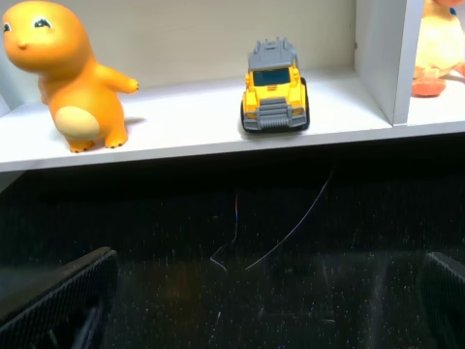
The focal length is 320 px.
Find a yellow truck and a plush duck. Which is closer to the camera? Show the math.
Yellow truck: at (274, 87), depth ≈ 27.0 cm
Plush duck: at (441, 39), depth ≈ 30.8 cm
Comparison: 27.0 < 30.8
Closer to the camera: yellow truck
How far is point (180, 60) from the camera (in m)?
0.457
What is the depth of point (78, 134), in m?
0.307
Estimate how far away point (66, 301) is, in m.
0.076
